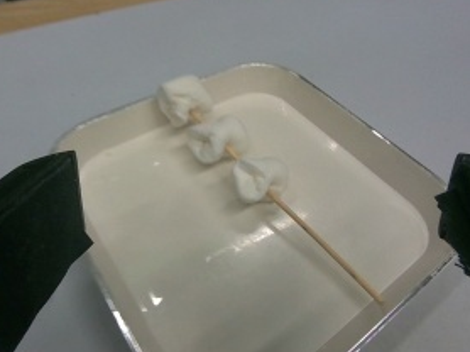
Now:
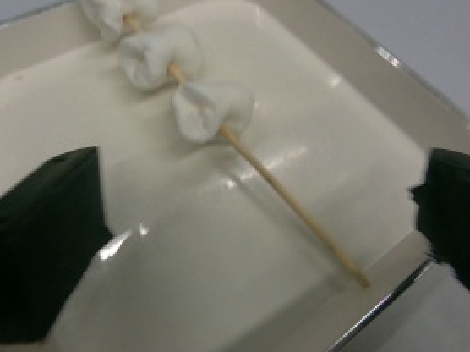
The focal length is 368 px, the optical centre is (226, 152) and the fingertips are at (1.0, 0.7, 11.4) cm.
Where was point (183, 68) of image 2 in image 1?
[235, 147]
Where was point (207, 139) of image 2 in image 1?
[259, 199]
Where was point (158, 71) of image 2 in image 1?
[219, 150]
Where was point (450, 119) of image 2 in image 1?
[431, 182]
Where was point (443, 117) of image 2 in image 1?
[426, 181]
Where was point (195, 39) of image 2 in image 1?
[243, 126]
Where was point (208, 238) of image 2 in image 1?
[259, 270]
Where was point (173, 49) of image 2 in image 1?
[229, 134]
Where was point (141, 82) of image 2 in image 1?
[206, 157]
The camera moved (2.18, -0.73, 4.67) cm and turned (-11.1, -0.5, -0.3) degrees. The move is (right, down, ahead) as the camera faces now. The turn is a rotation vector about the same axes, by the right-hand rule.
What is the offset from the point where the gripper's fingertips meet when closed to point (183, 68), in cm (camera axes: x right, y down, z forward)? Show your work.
Match in image 1: (235, 147)
Lens distortion: small
Corrected for the turn = (235, 147) rotated by (11.1, 0.5, 0.3) degrees = (239, 75)
Shift in x = 239 - 183 = 56 px
Pixels from centre = 239 - 226 = 13 px
Depth = (focal length * move right - pixels from centre * move ahead) / shift = (368 * 2.18 - 13 * 4.67) / 56 = (802.24 - 60.71) / 56 = 741.53 / 56 = 13.2 cm
Right of the camera = (x - centre x) * depth / focal length = (183 - 226) * 13.2 / 368 = -1.5 cm
Down from the camera = (y - centre y) * depth / focal length = (68 - 152) * 13.2 / 368 = -3.0 cm
Offset = (right, down, depth) - fingertips = (-1.5, -3.0, 13.2) - (1.0, 0.7, 11.4) = (-2.5, -3.7, 1.8) cm
Between the fingers? no
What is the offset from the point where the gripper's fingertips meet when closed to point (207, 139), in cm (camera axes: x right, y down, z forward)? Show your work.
Match in image 1: (259, 199)
Lens distortion: small
Corrected for the turn = (259, 199) rotated by (11.1, 0.5, 0.3) degrees = (262, 128)
Shift in x = 262 - 207 = 55 px
Pixels from centre = 262 - 226 = 36 px
Depth = (focal length * move right - pixels from centre * move ahead) / shift = (368 * 2.18 - 36 * 4.67) / 55 = (802.24 - 168.12) / 55 = 634.12 / 55 = 11.5 cm
Right of the camera = (x - centre x) * depth / focal length = (207 - 226) * 11.5 / 368 = -0.6 cm
Down from the camera = (y - centre y) * depth / focal length = (139 - 152) * 11.5 / 368 = -0.4 cm
Offset = (right, down, depth) - fingertips = (-0.6, -0.4, 11.5) - (1.0, 0.7, 11.4) = (-1.6, -1.1, 0.1) cm
Between the fingers? maybe
